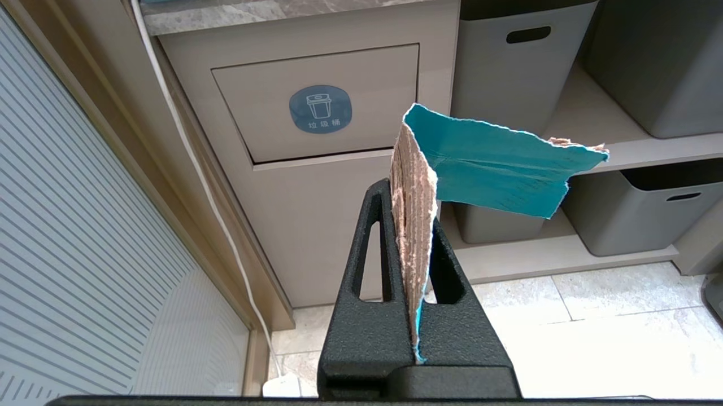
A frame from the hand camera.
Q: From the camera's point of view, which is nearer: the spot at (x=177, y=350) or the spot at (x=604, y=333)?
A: the spot at (x=177, y=350)
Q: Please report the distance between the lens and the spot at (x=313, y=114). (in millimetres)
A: 621 mm
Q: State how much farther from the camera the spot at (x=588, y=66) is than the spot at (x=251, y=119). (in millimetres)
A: 384 mm
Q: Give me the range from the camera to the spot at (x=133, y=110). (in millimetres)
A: 521 mm
